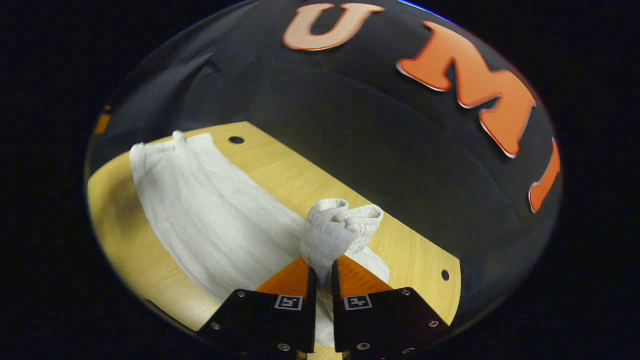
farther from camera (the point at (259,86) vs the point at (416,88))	The point at (259,86).
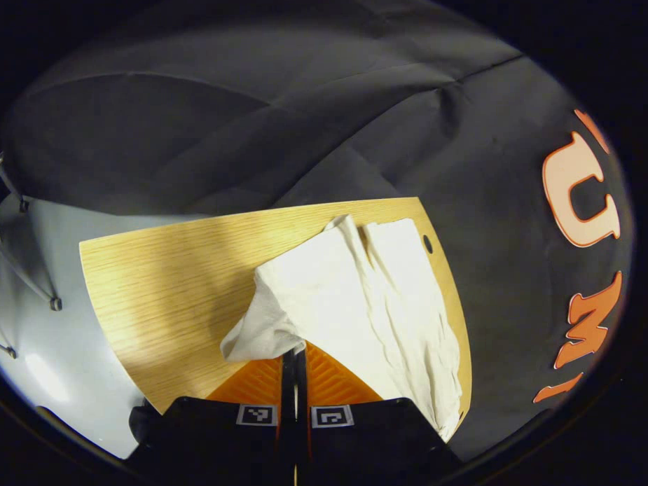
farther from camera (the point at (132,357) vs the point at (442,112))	The point at (442,112).
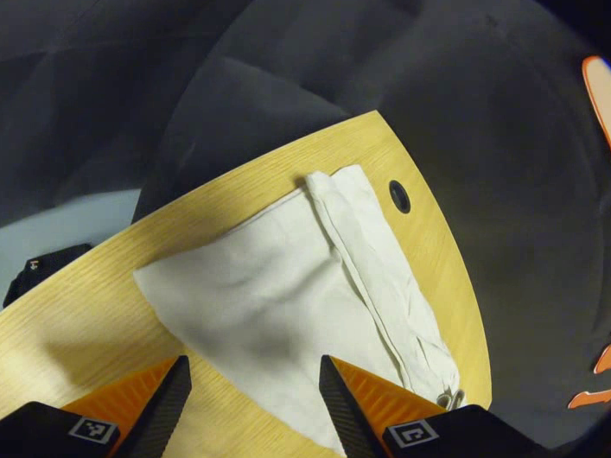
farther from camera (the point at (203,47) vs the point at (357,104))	The point at (357,104).
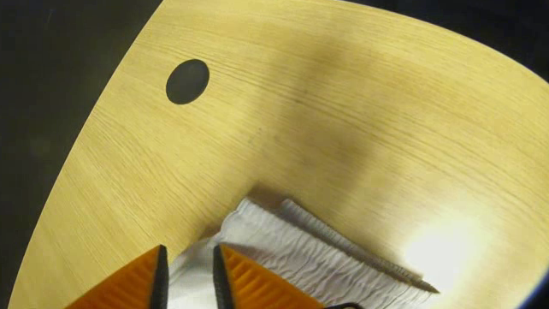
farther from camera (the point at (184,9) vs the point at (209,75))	The point at (184,9).
